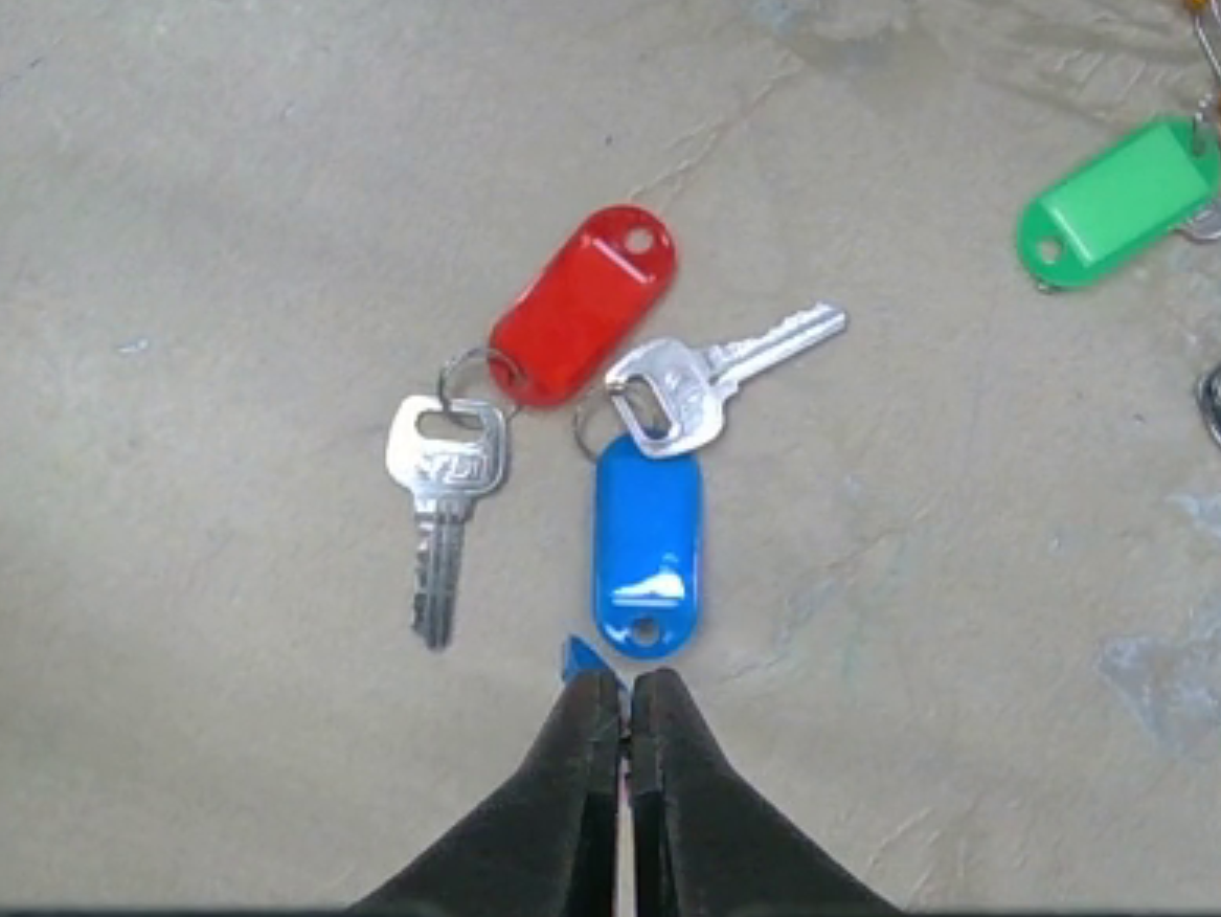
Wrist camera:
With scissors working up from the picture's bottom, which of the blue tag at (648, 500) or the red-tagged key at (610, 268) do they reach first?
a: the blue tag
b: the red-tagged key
a
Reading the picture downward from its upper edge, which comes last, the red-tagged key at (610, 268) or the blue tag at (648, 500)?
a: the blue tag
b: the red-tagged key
a
